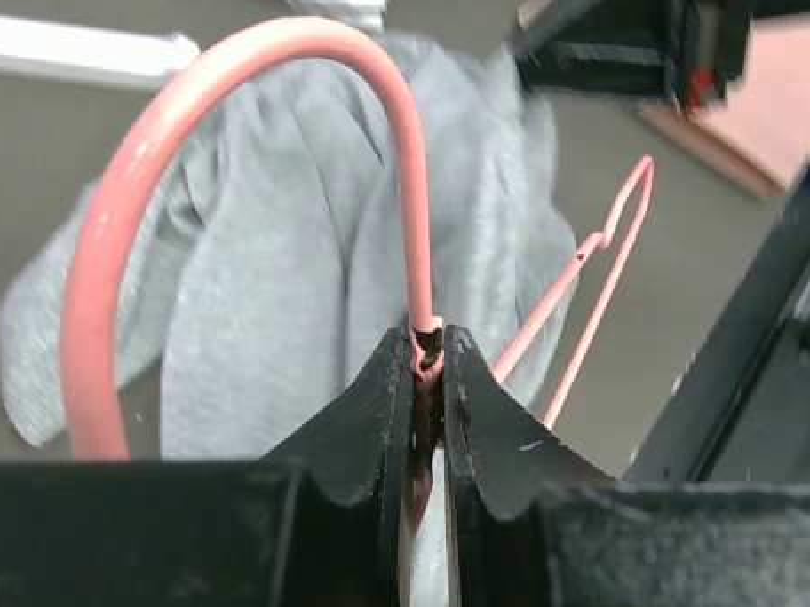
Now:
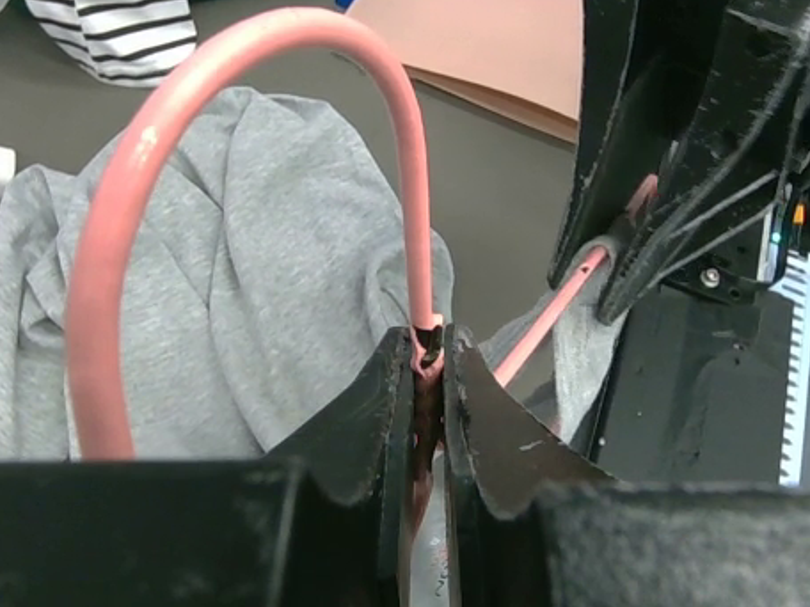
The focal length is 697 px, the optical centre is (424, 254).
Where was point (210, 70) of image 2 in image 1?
moved
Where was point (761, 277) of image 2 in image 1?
out of view
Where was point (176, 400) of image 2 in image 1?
[290, 319]
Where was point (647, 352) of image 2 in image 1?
[770, 417]
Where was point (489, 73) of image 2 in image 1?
hidden
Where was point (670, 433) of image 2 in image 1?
hidden
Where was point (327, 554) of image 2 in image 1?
on the gripper
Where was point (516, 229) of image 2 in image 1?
[659, 254]
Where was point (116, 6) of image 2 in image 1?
out of view
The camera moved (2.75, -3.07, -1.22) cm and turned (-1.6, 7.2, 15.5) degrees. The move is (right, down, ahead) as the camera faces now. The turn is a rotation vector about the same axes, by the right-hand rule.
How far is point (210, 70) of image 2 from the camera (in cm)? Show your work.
Match in image 1: it moved, so can't triangulate
Estimated depth ≈ 7.0 cm
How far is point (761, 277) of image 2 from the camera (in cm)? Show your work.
Match in image 1: out of view, so can't triangulate
Estimated depth ≈ 50.3 cm
